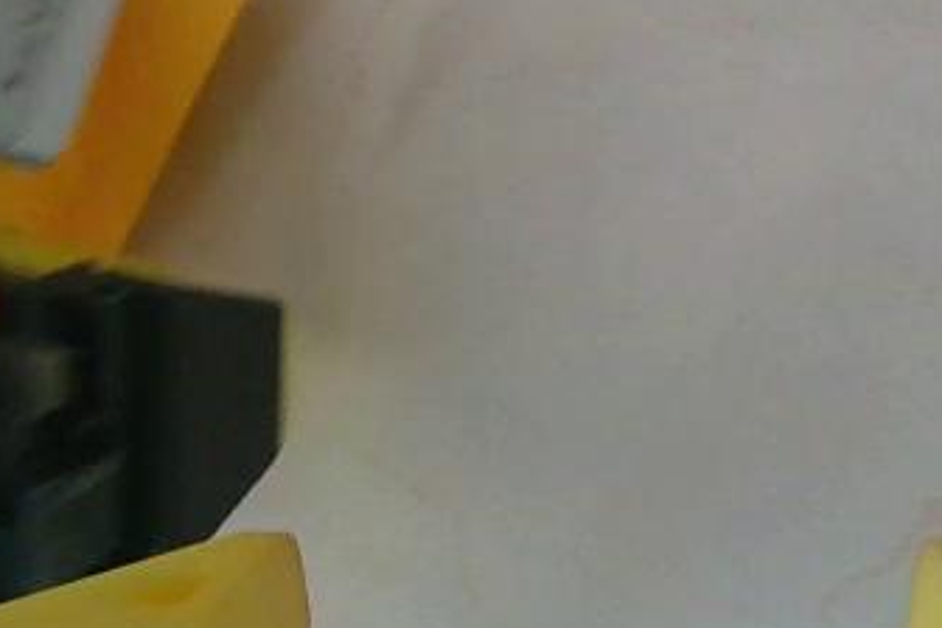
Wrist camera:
Q1. Which way, and how far, should the hand shift sideways to be centered on the paper at column 121, row 71? Tell me briefly.
A1. 128 mm left, approximately.

Q2. Would a 93 mm advance of the TCP along its approach vector fall short of the paper at column 121, row 71? (yes/no)
A2. yes

